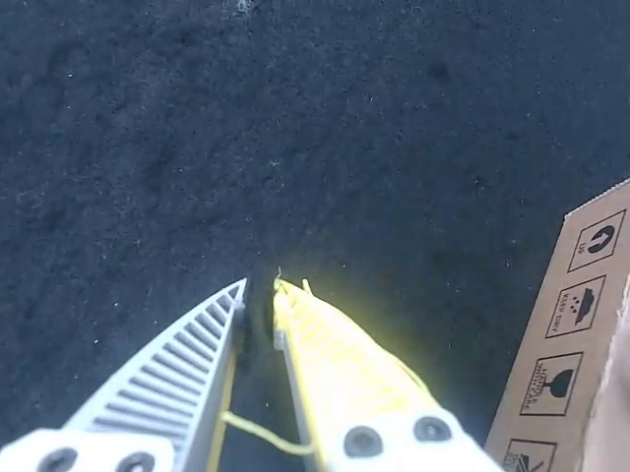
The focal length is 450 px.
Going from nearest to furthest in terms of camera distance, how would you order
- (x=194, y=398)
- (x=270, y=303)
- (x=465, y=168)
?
(x=194, y=398) < (x=270, y=303) < (x=465, y=168)

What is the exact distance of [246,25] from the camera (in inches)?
8.70

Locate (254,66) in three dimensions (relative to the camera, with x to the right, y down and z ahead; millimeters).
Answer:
(-23, -77, 212)

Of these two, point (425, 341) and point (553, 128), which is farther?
point (553, 128)

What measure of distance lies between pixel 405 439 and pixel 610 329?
4.20 inches

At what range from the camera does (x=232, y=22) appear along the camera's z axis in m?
0.220

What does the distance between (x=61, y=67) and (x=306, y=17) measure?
0.118 metres

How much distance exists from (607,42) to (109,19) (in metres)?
0.278

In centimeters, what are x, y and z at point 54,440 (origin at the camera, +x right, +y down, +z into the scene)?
(-4.0, 3.4, 7.2)

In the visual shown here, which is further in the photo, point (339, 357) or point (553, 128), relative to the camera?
point (553, 128)

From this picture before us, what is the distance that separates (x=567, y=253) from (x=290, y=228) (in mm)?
119

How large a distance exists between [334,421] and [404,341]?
0.099m

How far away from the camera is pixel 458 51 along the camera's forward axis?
9.46 inches

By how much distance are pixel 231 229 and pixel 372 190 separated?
65 mm

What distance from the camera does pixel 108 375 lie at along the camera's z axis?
0.151 meters

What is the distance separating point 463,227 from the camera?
0.656 ft

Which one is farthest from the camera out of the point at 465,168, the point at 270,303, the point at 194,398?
the point at 465,168

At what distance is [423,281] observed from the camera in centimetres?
18.7

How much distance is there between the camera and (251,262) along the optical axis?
0.176 meters

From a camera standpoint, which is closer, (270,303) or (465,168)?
(270,303)

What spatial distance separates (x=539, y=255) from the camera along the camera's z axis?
20.2 centimetres

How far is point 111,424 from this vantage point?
0.265 ft

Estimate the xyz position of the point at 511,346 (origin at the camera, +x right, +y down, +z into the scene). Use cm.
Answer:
(8.5, 4.7, 18.3)
